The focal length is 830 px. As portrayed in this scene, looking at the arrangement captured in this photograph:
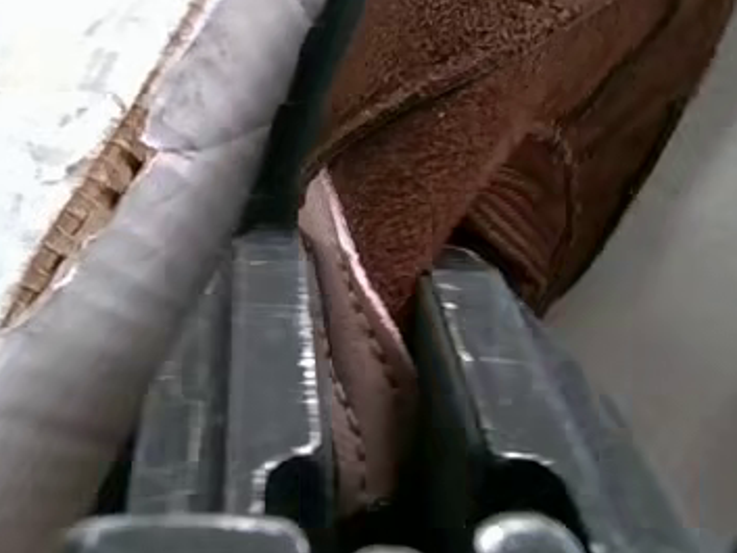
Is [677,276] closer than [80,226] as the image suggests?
No

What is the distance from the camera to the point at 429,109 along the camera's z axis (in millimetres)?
81

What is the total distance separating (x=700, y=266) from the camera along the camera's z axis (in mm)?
140

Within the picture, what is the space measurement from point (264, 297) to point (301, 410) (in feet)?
0.045

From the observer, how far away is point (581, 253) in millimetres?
129

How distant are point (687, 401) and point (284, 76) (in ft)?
0.275

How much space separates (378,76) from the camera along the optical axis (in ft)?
0.266

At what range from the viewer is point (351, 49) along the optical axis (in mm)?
83

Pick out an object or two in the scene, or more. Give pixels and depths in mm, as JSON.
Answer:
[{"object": "small dark brown suede shoe", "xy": [550, 40], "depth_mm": 83}]

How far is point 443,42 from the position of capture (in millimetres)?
81

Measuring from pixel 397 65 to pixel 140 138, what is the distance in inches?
1.04

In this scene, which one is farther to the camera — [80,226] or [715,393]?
[715,393]

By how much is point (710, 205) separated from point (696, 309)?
0.71 inches

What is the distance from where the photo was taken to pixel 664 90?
0.343 ft

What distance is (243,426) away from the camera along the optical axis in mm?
62

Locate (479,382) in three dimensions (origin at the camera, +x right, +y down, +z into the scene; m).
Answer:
(0.009, 0.008, 0.067)

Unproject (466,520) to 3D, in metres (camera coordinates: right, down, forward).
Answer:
(0.007, 0.018, 0.064)

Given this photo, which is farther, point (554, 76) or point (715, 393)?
point (715, 393)
